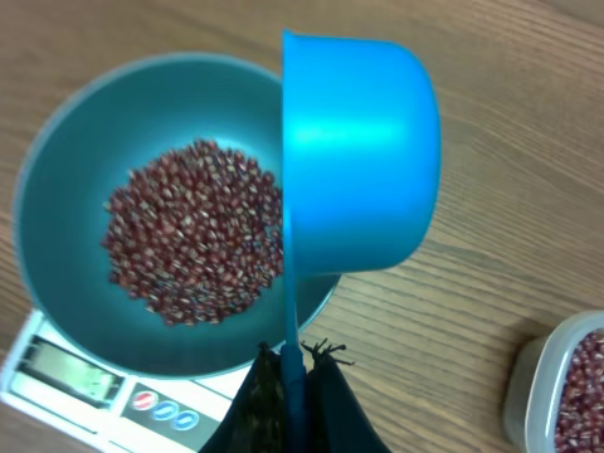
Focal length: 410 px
Judging by depth only, is the surface at (267, 279) nearer to the viewer than the surface at (28, 190)? Write 1 for yes and 0 for no. -> 0
The surface at (551, 419): more than 51 cm from the lens or not? Write 1 for yes and 0 for no. -> 0
Between the surface at (62, 315) and the surface at (551, 419), what's the distance? No need to be exact. Reply in plain English. -> Measured in 3D, the distance from the surface at (62, 315) to the surface at (551, 419) is 26 cm.
how far is the surface at (335, 420) from the surface at (243, 327) in real life
No need to be exact. Reply in plain English. -> In the real scene, the surface at (243, 327) and the surface at (335, 420) are separated by 19 cm, point to point.
